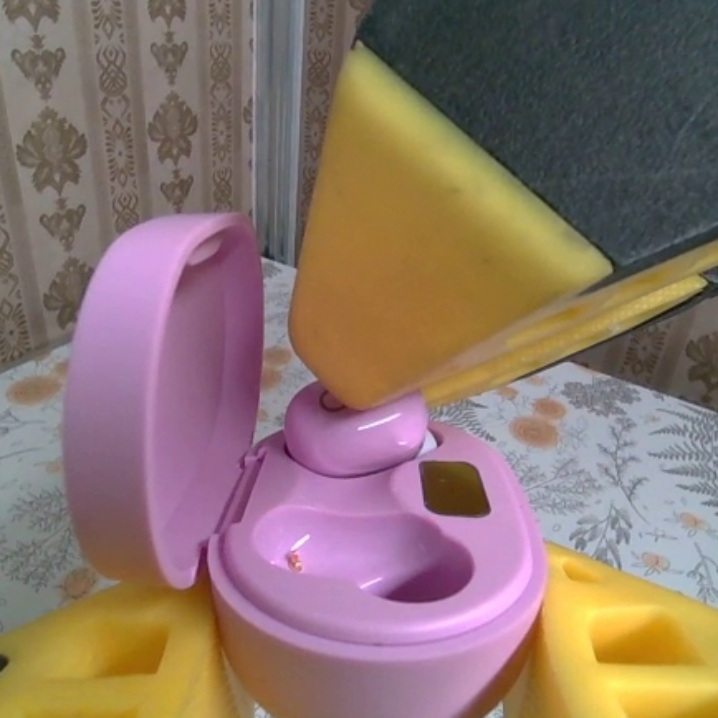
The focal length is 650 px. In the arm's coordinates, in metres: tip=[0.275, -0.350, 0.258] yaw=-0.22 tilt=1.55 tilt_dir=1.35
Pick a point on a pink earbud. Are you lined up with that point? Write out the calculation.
Pink earbud: at (354, 434)
Where the gripper would land if lowered vertically: (375, 579)
Error right in the picture ≈ -0.005 m
Error up in the picture ≈ 0.004 m
Picture right, in the arm's axes = (cos(yaw), sin(yaw)) = (cos(-0.22), sin(-0.22)) = (0.976, -0.218)
Picture up, in the arm's axes = (-sin(yaw), cos(yaw)) = (0.218, 0.976)
Move = error right × picture right + error up × picture up = -0.005 × (0.976, -0.218) + 0.004 × (0.218, 0.976) = (-0.004, 0.005) m
Goal = tip + move = (0.275, -0.350) + (-0.004, 0.005) = (0.271, -0.345) m
Length of the move = √((-0.004)² + 0.005²) = 0.006 m
Lined up (within 0.02 m)? 0.006 < 0.02, so yes
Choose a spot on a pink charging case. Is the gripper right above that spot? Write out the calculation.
Pink charging case: at (382, 616)
Where the gripper would land if lowered vertically: (375, 579)
Error right in the picture ≈ -0.001 m
Error up in the picture ≈ -0.026 m
Picture right, in the arm's axes = (cos(yaw), sin(yaw)) = (cos(-0.22), sin(-0.22)) = (0.976, -0.218)
Picture up, in the arm's axes = (-sin(yaw), cos(yaw)) = (0.218, 0.976)
Move = error right × picture right + error up × picture up = -0.001 × (0.976, -0.218) + (-0.026) × (0.218, 0.976) = (-0.007, -0.025) m
Goal = tip + move = (0.275, -0.350) + (-0.007, -0.025) = (0.268, -0.375) m
Length of the move = √((-0.007)² + (-0.025)²) = 0.026 m
Lined up (within 0.02 m)? 0.026 ≥ 0.02, so no
